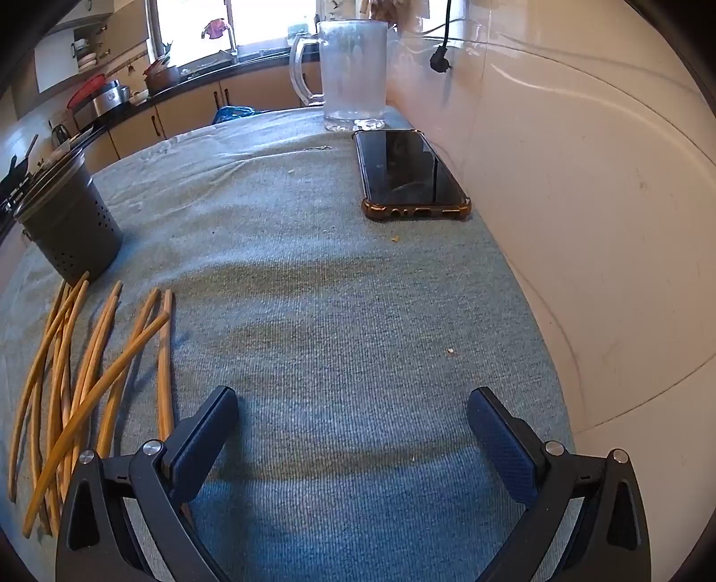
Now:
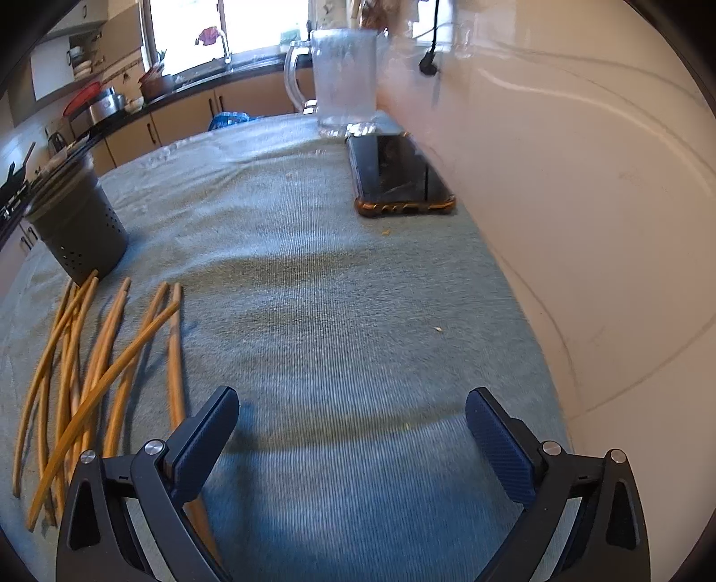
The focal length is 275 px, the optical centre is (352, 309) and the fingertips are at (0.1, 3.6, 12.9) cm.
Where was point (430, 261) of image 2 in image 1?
[443, 272]
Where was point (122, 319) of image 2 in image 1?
[112, 326]
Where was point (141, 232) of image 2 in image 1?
[136, 231]
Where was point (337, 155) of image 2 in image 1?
[343, 151]
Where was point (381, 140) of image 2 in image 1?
[389, 136]
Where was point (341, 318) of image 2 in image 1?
[345, 335]
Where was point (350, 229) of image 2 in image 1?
[356, 233]
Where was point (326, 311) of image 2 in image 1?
[328, 327]
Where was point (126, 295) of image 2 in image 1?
[117, 300]
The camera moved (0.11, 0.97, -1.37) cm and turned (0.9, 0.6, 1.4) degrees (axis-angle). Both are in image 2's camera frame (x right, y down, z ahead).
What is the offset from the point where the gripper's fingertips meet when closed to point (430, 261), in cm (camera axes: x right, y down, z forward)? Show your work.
In image 1: (443, 272)
Lens distortion: small
Without the rotation = (443, 272) rotated by (-0.9, -0.6, -1.4) degrees = (439, 274)
Shift in y = 274 - 261 = 13 px
Pixels from centre = 274 - 309 = -35 px
Depth = (focal length * move down - pixels from centre * move ahead) / shift = (275 * 0.97 - (-35) * (-1.37)) / 13 = (266.75 - 47.95) / 13 = 218.8 / 13 = 16.8 cm
Right of the camera ~ 4.9 cm
Down from the camera ~ -3.0 cm
From the fingertips = (right, down, depth) - fingertips = (4.9, -3.0, 16.8) - (0.1, 3.6, 12.9) = (4.8, -6.6, 3.9) cm
Between the fingers? no
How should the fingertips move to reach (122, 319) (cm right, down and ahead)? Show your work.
In image 1: (112, 326)
Lens distortion: too large to triangulate
Estimated depth ~ 13.7 cm
Right of the camera ~ -15.6 cm
Down from the camera ~ 0.7 cm
From the fingertips = (right, down, depth) - fingertips = (-15.6, 0.7, 13.7) - (0.1, 3.6, 12.9) = (-15.7, -2.9, 0.8) cm
Between the fingers? no
